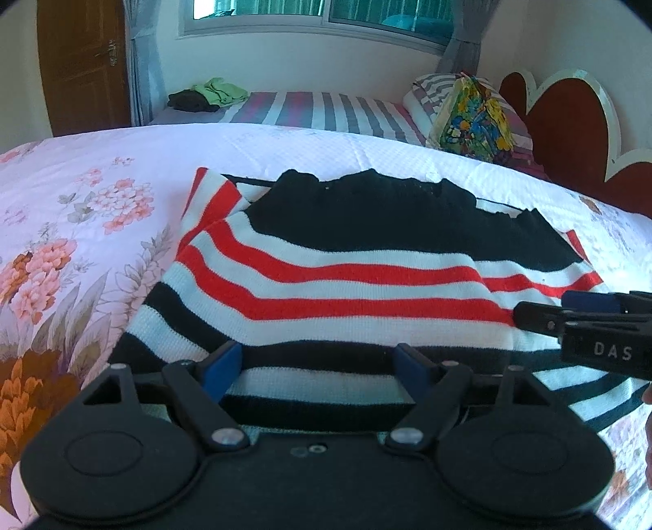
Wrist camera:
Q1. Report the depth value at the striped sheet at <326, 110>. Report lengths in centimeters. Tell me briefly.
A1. Estimated at 127 centimeters.

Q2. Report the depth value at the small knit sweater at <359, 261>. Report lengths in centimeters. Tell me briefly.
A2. Estimated at 22 centimeters.

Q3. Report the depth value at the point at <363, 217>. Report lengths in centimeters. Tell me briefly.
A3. Estimated at 26 centimeters.

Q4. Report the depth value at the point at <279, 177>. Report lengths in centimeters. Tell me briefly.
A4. Estimated at 30 centimeters.

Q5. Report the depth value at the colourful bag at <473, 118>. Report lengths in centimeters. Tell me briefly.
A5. Estimated at 101 centimeters.

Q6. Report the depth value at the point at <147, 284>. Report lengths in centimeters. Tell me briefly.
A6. Estimated at 20 centimeters.

